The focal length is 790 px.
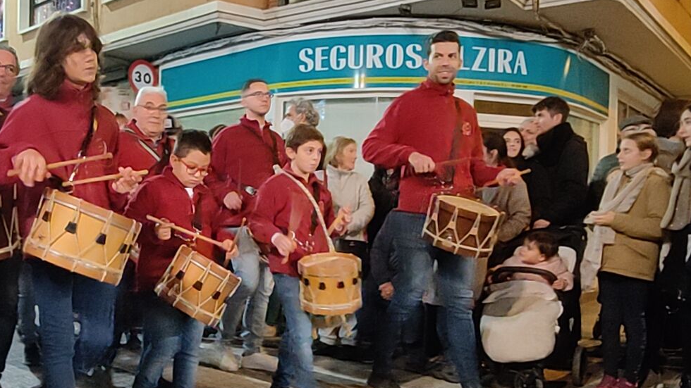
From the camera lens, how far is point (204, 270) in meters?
4.20

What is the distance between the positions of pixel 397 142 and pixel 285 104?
6899 mm

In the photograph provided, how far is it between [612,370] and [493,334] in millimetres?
936

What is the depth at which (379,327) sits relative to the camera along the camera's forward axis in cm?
649

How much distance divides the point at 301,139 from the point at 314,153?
14cm

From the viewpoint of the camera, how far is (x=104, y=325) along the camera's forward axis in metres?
3.94

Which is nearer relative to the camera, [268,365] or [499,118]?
[268,365]

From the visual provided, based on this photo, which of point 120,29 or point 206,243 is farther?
point 120,29

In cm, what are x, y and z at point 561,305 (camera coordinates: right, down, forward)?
(158, 84, 607)

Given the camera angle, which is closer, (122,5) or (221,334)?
(221,334)

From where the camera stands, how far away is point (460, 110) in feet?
18.6

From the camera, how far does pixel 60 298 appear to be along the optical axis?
3508 millimetres

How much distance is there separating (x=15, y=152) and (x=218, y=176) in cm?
319

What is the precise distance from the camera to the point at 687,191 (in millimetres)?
5935

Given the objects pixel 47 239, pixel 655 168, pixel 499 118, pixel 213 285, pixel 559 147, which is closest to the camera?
pixel 47 239

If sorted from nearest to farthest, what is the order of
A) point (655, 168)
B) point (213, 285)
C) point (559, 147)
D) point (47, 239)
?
point (47, 239)
point (213, 285)
point (655, 168)
point (559, 147)

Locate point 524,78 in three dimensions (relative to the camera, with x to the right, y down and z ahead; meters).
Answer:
(2.56, -1.67, 12.17)

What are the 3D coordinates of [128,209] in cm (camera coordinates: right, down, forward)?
(-128, 9, 456)

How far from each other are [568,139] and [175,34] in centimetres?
792

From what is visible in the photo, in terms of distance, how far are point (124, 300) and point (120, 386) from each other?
1.06 m

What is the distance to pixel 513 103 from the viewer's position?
12.2 metres

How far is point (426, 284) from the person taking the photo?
5495 mm

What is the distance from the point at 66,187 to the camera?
3568 millimetres
